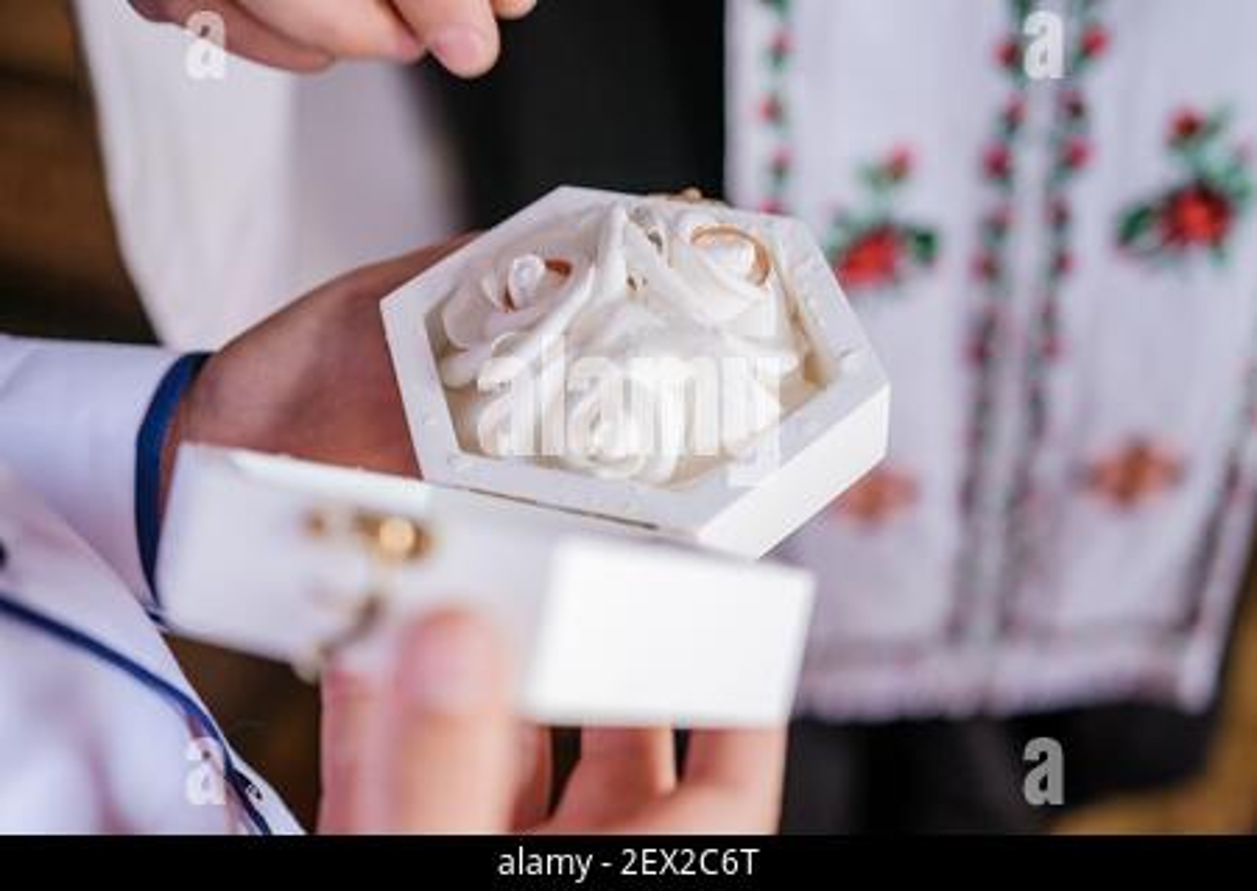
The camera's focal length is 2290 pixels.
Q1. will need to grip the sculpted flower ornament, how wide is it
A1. 2.9in.

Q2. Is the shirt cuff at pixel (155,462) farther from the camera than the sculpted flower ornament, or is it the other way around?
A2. The shirt cuff.

